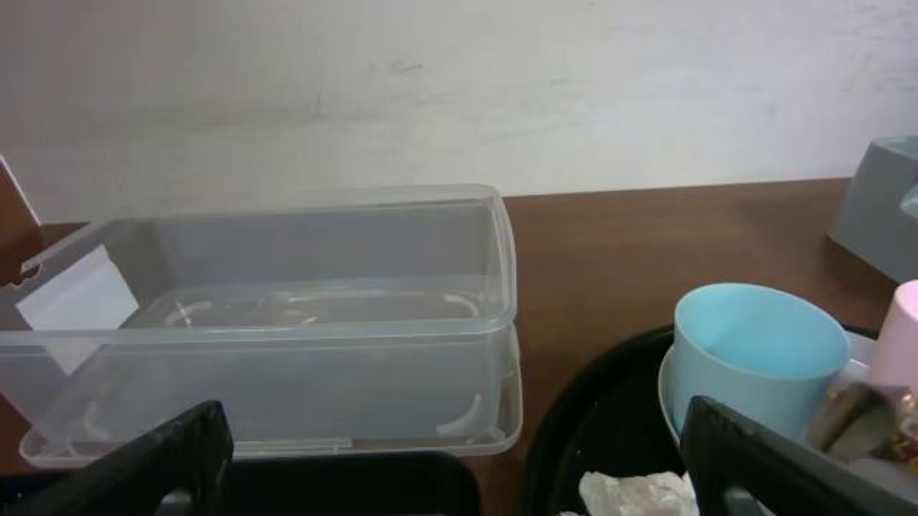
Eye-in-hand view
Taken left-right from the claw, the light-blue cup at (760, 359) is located 18 cm right.
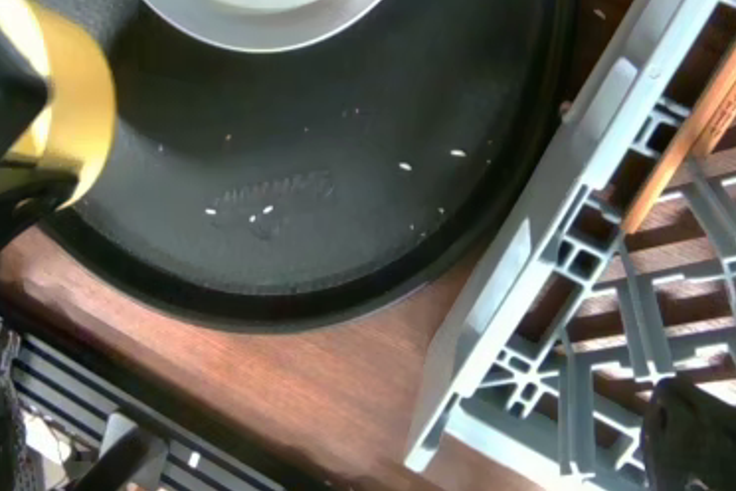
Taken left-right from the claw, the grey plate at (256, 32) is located 4 cm left.
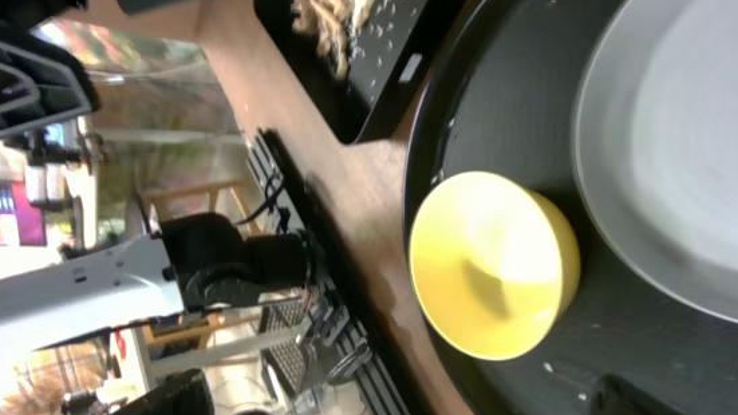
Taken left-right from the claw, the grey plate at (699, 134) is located 16 cm right.
